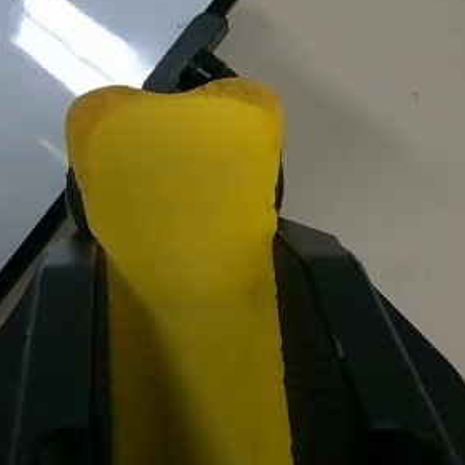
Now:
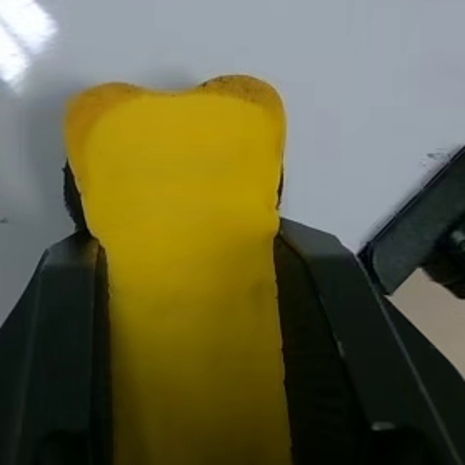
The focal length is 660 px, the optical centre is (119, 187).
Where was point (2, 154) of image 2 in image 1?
out of view
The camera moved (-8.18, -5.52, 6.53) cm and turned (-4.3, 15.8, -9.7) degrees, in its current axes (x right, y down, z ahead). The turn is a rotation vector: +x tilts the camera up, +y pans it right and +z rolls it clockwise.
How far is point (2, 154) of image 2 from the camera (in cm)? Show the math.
Match in image 1: out of view, so can't triangulate
Depth ~ 11.8 cm
